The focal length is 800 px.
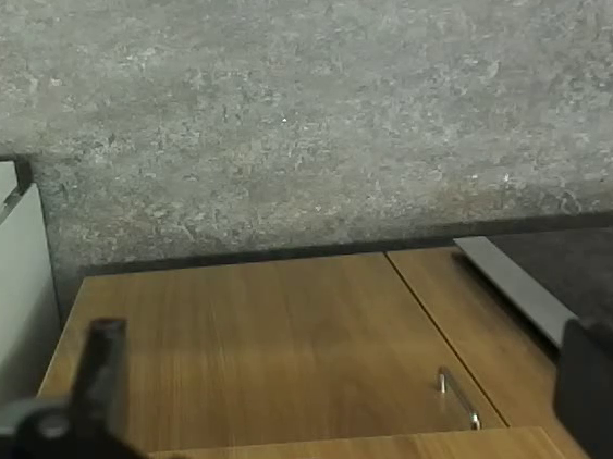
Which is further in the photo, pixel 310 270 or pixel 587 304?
pixel 310 270

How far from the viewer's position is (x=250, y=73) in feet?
4.083

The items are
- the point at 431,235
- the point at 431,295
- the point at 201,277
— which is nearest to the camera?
the point at 431,295

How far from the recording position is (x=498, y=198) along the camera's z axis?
1346 millimetres

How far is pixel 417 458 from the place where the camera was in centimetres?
60.1

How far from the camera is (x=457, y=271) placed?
1.124 metres

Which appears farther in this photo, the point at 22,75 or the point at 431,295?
the point at 22,75

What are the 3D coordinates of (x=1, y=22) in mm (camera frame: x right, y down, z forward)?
(-467, -321, 1180)

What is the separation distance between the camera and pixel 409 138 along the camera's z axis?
1302mm

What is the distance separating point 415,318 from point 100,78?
0.613 m

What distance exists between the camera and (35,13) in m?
1.182

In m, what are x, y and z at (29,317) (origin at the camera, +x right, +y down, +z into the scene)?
(-0.395, 0.126, 1.100)

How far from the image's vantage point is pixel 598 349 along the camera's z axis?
0.153 meters

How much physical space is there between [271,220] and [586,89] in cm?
52.2

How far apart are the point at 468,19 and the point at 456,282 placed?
43.1cm

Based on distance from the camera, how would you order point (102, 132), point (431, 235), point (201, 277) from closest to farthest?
point (201, 277)
point (102, 132)
point (431, 235)

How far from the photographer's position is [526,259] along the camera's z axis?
42.38 inches

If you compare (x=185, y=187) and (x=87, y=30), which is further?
(x=185, y=187)

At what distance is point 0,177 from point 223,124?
366 millimetres

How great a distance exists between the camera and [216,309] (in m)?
1.028

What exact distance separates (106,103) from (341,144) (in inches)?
14.86

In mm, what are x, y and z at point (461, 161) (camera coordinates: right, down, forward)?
(240, -108, 1322)

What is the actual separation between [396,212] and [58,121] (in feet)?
1.852
